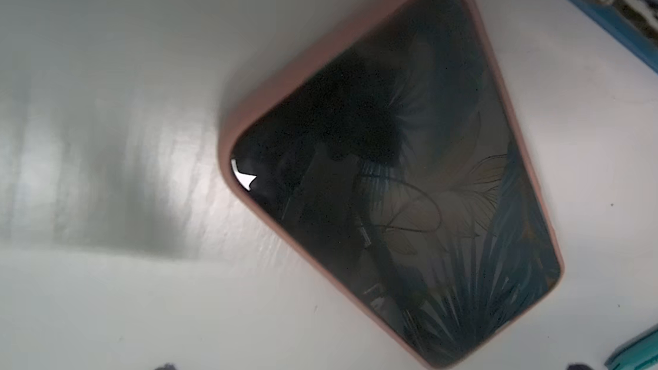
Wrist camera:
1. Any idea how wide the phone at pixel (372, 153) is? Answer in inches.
2.9
